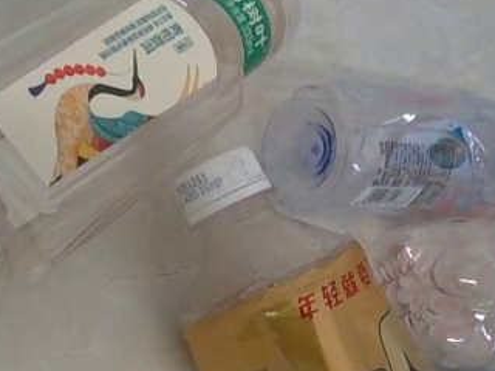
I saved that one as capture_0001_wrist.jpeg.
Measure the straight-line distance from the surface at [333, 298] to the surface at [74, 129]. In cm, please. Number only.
8.8
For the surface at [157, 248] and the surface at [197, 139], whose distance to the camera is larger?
surface at [157, 248]
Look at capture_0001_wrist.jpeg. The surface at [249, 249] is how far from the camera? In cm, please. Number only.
19.2
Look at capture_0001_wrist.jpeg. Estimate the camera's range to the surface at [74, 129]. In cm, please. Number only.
15.3
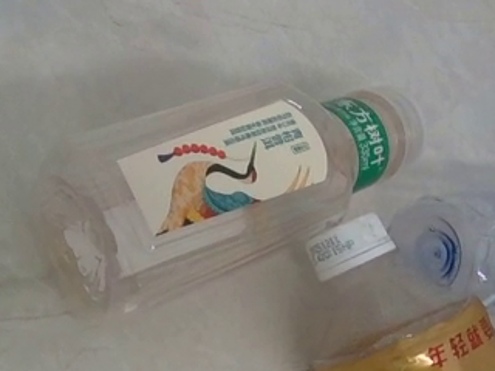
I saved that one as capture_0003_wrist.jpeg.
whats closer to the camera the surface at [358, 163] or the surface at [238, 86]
surface at [358, 163]
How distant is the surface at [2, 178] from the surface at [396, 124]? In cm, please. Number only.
15.7
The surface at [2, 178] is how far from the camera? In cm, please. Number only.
21.6
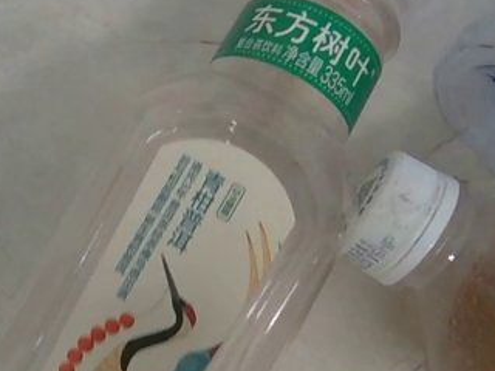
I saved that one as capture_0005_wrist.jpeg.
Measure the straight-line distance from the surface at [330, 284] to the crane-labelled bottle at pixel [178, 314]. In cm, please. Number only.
7.7
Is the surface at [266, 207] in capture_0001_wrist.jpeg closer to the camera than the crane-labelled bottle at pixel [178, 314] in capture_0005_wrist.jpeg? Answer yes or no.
No
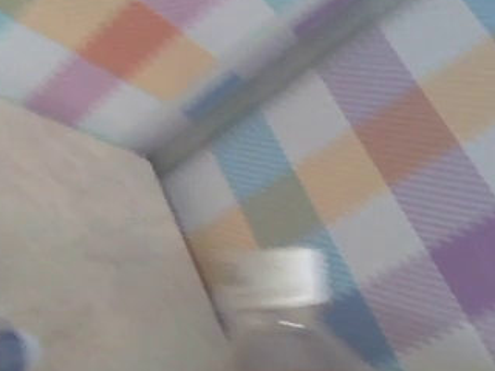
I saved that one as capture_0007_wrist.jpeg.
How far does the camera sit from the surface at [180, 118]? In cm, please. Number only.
83.7
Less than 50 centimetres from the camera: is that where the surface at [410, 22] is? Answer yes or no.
No
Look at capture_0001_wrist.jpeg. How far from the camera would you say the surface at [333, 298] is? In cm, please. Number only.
17.9
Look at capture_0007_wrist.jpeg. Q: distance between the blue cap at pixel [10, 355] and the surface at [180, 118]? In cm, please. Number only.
50.8
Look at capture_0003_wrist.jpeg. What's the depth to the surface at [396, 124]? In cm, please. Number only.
25.9
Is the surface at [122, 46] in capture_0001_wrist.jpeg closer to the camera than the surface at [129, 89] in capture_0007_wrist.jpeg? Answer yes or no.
Yes
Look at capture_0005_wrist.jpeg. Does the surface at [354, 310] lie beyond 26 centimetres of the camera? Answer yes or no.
No
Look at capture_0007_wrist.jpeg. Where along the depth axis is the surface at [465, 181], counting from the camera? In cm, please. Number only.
71.0
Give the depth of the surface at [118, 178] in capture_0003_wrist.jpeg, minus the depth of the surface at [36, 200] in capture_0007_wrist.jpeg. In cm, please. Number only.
-39.2
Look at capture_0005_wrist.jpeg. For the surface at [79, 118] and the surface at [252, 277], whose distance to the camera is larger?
surface at [79, 118]
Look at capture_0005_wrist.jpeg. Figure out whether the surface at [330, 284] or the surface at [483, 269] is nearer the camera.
surface at [483, 269]
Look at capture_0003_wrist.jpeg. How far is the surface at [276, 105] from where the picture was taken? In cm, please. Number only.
21.6
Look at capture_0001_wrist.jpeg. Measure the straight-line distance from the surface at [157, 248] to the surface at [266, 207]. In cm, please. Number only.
4.8
